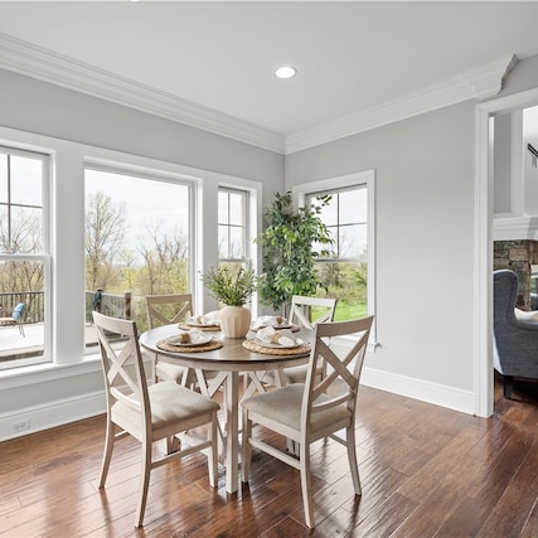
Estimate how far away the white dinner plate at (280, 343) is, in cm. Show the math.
Edge pixels: (254, 341), (302, 341)
Real size ≈ 25.3 cm
Size in the image = 302 - 254 = 48 px
Focal length ≈ 370 px
Depth = focal length × real size / size in the image = 370 × 25.3 / 48 = 195.0 cm
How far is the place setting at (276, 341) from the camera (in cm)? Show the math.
Edge pixels: (242, 342), (310, 349)
Real size ≈ 36.1 cm
Size in the image = √((310 - 242)² + (349 - 342)²) = 68 px
Depth = focal length × real size / size in the image = 370 × 36.1 / 68 = 196.4 cm
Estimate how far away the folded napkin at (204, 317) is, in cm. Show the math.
Edge pixels: (186, 322), (218, 316)
Real size ≈ 23.4 cm
Size in the image = √((218 - 186)² + (322 - 316)²) = 33 px
Depth = focal length × real size / size in the image = 370 × 23.4 / 33 = 262.4 cm
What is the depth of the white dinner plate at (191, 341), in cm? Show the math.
Edge pixels: (164, 339), (211, 342)
Real size ≈ 25.3 cm
Size in the image = √((211 - 164)² + (342 - 339)²) = 47 px
Depth = focal length × real size / size in the image = 370 × 25.3 / 47 = 199.2 cm
